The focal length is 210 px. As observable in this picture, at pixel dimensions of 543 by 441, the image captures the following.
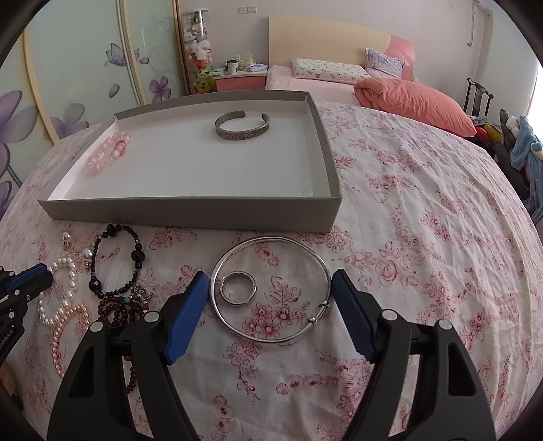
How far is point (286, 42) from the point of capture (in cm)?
138.9

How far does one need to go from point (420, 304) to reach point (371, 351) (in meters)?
0.075

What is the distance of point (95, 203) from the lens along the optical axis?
0.401ft

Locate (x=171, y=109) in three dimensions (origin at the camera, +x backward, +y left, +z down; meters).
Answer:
(-0.258, 0.149, -0.166)

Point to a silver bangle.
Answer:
[272,292]

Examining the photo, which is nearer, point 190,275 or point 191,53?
point 190,275

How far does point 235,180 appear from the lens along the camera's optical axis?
17.4 centimetres

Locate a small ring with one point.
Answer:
(238, 287)

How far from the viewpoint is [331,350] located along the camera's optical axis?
0.094 meters

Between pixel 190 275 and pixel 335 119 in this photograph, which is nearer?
pixel 190 275

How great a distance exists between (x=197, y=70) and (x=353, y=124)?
1995mm

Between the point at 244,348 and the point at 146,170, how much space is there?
0.194 meters

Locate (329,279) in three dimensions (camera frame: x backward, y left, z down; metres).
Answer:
(-0.120, -0.035, 0.036)

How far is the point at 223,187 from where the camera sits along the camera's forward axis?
6.67 inches

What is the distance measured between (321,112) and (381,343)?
29.5cm

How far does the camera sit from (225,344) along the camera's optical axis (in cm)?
9.7

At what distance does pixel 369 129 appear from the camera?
0.244m

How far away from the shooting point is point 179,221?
5.33 inches
